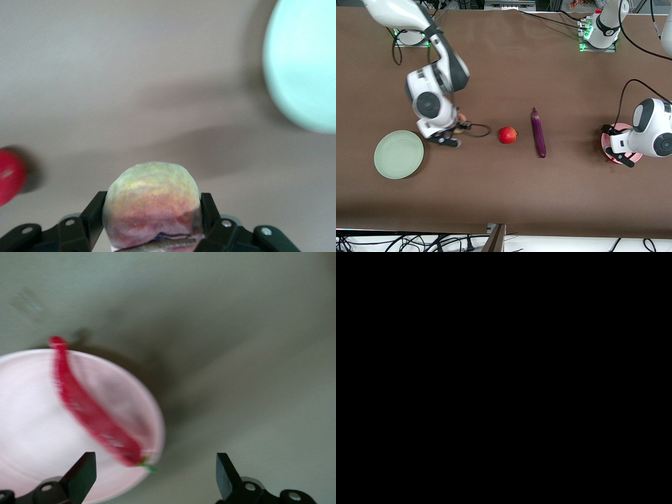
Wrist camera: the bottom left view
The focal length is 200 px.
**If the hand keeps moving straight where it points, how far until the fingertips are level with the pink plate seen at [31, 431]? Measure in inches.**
2.3 inches

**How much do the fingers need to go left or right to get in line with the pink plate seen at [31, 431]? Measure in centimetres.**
left 14.3 centimetres

